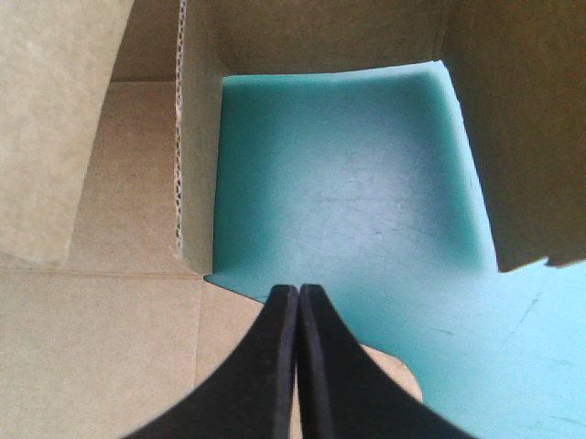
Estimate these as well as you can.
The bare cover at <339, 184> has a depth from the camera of 21 cm.
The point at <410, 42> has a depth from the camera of 20 cm.
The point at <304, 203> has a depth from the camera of 21 cm.
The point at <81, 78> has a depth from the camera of 10 cm.
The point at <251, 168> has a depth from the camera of 22 cm.
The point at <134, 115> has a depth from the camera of 23 cm.
